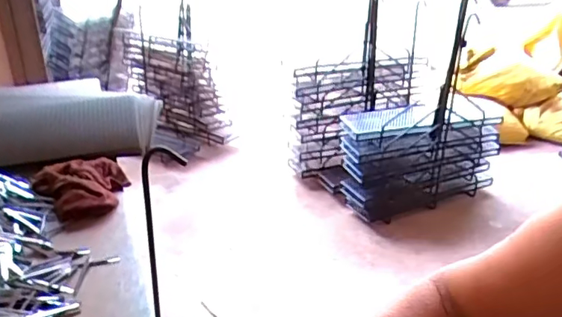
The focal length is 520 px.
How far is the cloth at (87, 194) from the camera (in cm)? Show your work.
Endpoints: (34, 190), (126, 175)
True span ≈ 14.9 cm
Span in pixels = √((126 − 34)² + (190 − 175)²) = 93 px
Depth = focal length × true span ÷ span in pixels = 520 × 14.9 ÷ 93 = 83.3 cm
